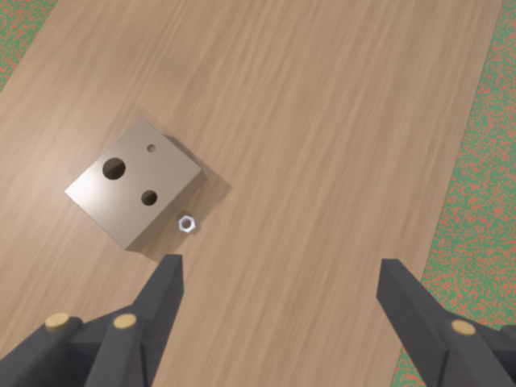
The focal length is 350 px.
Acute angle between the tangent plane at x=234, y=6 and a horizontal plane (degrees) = 0
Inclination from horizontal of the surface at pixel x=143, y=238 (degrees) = 90
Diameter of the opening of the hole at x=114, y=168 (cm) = 1.9
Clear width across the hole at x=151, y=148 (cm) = 0.7
